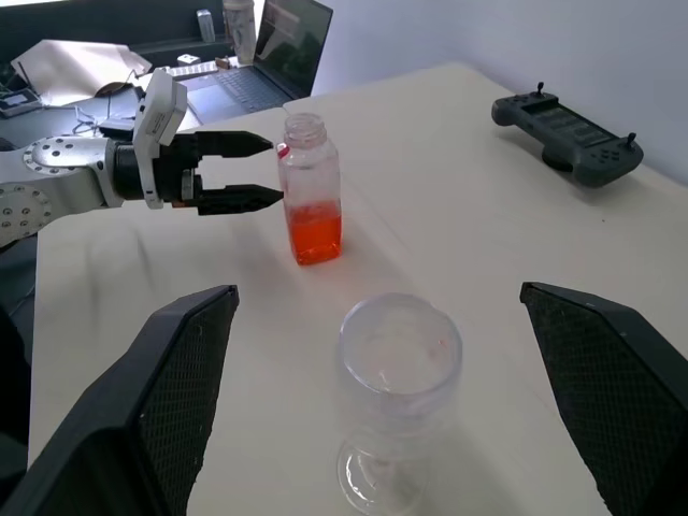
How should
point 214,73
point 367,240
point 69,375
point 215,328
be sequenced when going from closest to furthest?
1. point 215,328
2. point 69,375
3. point 367,240
4. point 214,73

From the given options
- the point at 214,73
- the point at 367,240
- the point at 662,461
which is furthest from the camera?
the point at 214,73

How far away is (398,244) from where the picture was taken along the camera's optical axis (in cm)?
49.3

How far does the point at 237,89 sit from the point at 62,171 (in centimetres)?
83.4

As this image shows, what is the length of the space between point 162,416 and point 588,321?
7.5 cm

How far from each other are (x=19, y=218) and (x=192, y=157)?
157mm

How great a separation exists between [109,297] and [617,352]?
1.529ft

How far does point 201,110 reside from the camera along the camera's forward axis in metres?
1.03

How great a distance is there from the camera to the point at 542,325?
0.314 feet

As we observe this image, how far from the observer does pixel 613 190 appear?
55.7 centimetres

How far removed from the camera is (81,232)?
0.51m

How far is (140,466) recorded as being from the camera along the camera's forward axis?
0.06 meters

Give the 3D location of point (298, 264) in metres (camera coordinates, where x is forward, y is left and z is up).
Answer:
(0.470, 0.047, -0.008)

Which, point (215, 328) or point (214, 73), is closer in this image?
point (215, 328)

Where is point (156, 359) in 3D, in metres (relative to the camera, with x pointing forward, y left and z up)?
(0.065, 0.028, -0.016)

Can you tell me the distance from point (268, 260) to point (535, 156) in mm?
423

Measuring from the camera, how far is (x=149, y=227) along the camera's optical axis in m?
0.52

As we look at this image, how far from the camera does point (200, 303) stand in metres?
0.08

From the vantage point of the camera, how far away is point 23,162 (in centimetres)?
36.7

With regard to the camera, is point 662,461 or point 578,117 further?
point 578,117

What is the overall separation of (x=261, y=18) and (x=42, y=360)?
1.10 metres

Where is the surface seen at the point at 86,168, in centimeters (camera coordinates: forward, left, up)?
(37.0, 22.5, 7.9)
